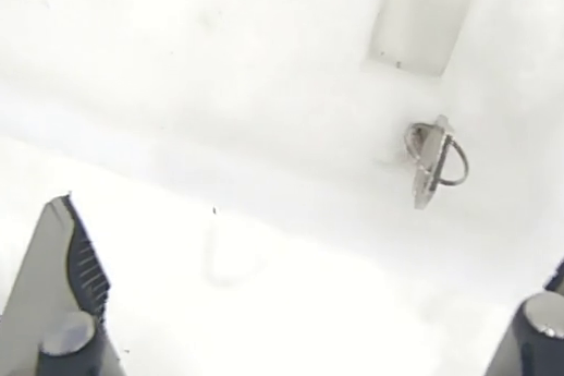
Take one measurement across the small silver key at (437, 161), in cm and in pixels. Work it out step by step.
Real span ≈ 1.6 cm
Endpoints: (413, 165), (466, 157)
Span in the image = √((466 - 413)² + (165 - 157)²) = 54 px
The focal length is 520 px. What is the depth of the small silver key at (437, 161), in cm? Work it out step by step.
Depth = focal length · real span / span in the image = 520 · 1.6 / 54 = 15.4 cm
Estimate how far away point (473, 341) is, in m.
0.22
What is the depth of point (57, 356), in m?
0.08
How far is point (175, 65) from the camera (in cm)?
16.3
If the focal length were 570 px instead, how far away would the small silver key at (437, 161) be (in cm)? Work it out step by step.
Depth = focal length · real span / span in the image = 570 · 1.6 / 54 = 16.9 cm
